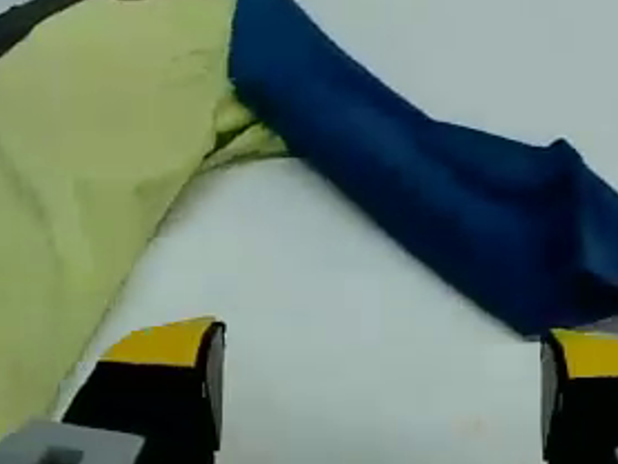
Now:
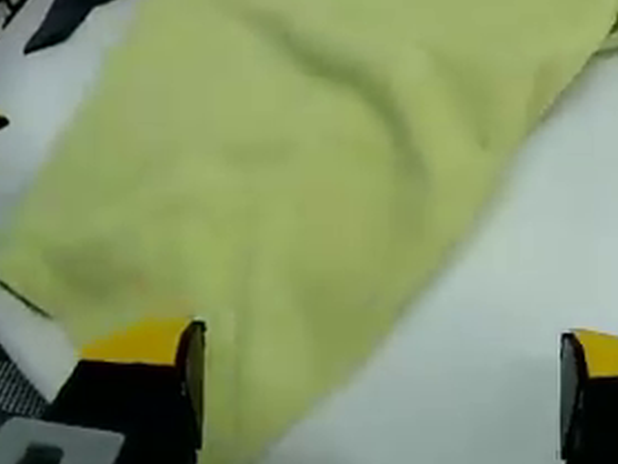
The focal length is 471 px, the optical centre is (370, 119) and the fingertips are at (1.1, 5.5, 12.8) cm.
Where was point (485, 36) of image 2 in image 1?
[124, 160]
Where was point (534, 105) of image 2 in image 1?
[147, 221]
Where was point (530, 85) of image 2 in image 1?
[139, 204]
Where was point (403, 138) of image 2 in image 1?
[54, 254]
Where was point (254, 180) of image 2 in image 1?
out of view
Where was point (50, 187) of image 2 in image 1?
out of view
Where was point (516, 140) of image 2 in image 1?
[137, 251]
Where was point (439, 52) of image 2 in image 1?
[80, 178]
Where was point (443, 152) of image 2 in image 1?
[76, 265]
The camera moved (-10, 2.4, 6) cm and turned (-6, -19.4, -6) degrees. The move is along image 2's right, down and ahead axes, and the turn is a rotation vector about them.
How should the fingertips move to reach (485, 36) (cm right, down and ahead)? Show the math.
In image 1: (124, 160)
Lens distortion: too large to triangulate
Depth ≈ 20.0 cm
Right of the camera = (x − centre x) × depth ÷ focal length = (485 − 370) × 20.0 ÷ 471 = 4.9 cm
Down from the camera = (y − centre y) × depth ÷ focal length = (36 − 119) × 20.0 ÷ 471 = -3.5 cm
From the fingertips = (right, down, depth) − fingertips = (4.9, -3.5, 20.0) − (1.1, 5.5, 12.8) = (3.8, -9.0, 7.2) cm
Between the fingers? no
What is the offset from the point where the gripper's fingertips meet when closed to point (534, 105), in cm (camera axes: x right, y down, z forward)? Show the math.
In image 1: (147, 221)
Lens distortion: too large to triangulate
Depth ≈ 16.8 cm
Right of the camera ≈ 6.1 cm
Down from the camera ≈ -0.5 cm
From the fingertips = (right, down, depth) − fingertips = (6.1, -0.5, 16.8) − (1.1, 5.5, 12.8) = (5.0, -6.0, 4.0) cm
Between the fingers? no
